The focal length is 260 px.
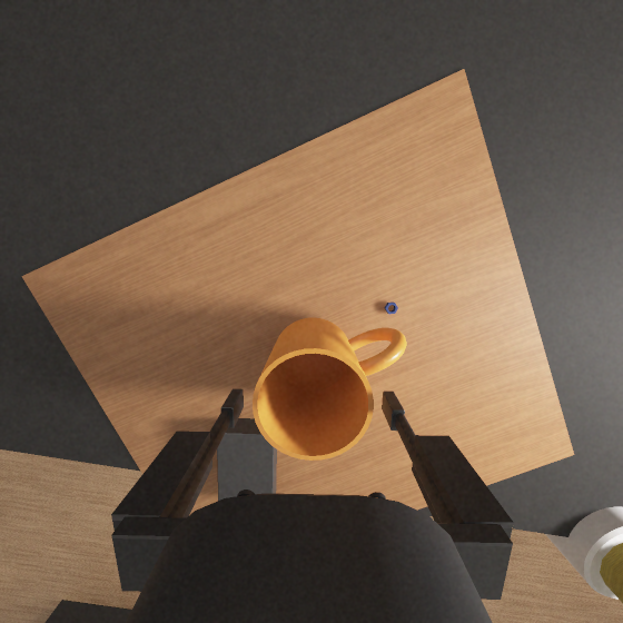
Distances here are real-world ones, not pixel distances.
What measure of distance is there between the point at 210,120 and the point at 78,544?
6.617 ft

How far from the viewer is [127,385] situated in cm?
24.8

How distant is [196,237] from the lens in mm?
224

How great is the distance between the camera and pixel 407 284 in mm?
231

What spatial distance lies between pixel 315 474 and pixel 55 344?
0.905 ft

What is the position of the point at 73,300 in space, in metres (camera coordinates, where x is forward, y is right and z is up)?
(0.234, -0.211, 0.009)

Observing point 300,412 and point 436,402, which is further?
point 436,402

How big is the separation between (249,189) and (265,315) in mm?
106

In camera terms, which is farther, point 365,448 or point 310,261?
point 365,448

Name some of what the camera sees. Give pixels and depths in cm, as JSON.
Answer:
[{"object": "nut", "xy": [394, 310], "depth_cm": 23.0}, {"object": "mug", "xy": [319, 388], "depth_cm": 24.3}, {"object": "box", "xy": [245, 461], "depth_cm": 23.4}]

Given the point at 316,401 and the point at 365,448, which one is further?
the point at 365,448

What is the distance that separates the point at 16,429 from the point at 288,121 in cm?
38.4

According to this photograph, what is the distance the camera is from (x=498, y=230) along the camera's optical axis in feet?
0.730

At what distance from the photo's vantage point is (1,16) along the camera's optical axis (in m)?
0.198

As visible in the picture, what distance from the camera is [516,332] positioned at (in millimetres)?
238

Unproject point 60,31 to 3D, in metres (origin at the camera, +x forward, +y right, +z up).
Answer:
(0.199, -0.190, 0.212)

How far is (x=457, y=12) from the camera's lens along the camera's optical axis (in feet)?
0.646

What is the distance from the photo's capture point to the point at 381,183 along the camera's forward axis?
8.51 inches
